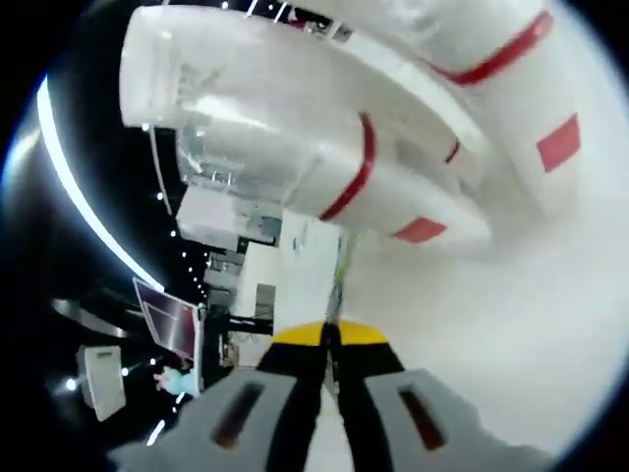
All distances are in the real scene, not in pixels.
The spot at (202,198) lies at a distance from the spot at (239,237) of about 4 ft.
Judging by eye, the spot at (202,198) is 13 ft from the camera.
The distance between the camera and the spot at (239,237) comes out to 14 ft.
From the viewpoint of this photo, the spot at (259,296) is 6 ft away.
The spot at (200,258) lies at roughly 16 ft from the camera.
Depth comparison of the spot at (335,233) and the spot at (350,289): the farther is the spot at (335,233).
Between the spot at (200,258) and the spot at (259,296), the distance is 14 ft.
